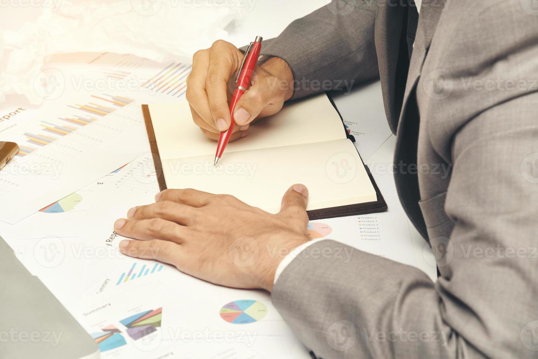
the red pen camera distance ... 75.4 cm.
range the silver pen clip at (243, 60) to the brown notebook cover at (312, 214) ... 19.6 cm.
the spot at (512, 59) camera depth ... 52.2 cm.
depth of the brown notebook cover ... 66.2 cm.
